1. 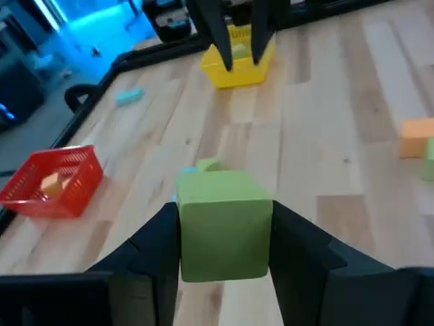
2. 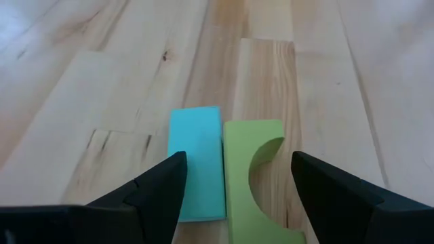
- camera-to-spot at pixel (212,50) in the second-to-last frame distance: 21.8 inches
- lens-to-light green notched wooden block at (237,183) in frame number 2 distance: 3.7 inches
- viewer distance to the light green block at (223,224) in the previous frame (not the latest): 3.5 inches
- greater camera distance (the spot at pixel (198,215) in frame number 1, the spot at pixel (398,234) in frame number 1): The spot at pixel (398,234) in frame number 1
